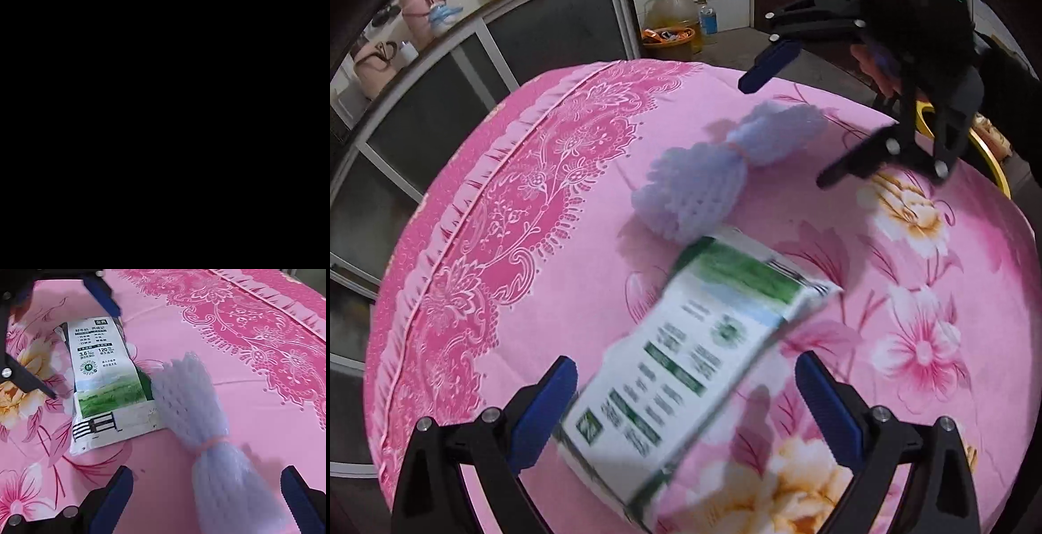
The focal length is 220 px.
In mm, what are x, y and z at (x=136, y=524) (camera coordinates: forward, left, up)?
(136, 22, -86)

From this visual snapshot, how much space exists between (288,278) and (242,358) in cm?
26.4

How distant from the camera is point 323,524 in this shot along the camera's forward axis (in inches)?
2.11

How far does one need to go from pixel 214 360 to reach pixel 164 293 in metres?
0.152

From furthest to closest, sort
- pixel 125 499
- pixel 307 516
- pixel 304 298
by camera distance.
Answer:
pixel 304 298 → pixel 125 499 → pixel 307 516

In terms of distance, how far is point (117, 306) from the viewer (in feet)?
0.653

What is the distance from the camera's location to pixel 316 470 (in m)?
0.138

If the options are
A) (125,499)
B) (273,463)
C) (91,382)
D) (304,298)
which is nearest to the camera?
(125,499)

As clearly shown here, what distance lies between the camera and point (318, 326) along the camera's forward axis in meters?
0.233

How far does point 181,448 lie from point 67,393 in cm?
12.8

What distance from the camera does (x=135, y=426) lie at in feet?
0.559

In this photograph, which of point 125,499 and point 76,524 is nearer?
point 76,524

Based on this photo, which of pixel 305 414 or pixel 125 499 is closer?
pixel 125 499

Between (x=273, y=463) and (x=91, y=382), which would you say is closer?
(x=273, y=463)

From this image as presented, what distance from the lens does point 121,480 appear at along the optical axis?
105mm

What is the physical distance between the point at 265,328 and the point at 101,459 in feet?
0.755

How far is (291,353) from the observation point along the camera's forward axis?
0.685ft

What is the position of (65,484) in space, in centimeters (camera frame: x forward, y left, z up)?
(15.7, 8.3, -6.6)

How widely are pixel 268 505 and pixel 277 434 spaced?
72 mm

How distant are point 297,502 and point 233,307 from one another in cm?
25.2

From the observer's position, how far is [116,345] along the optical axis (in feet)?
0.654

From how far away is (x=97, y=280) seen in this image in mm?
181

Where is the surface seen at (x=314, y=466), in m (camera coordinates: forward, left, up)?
(0.140, -0.122, -0.054)
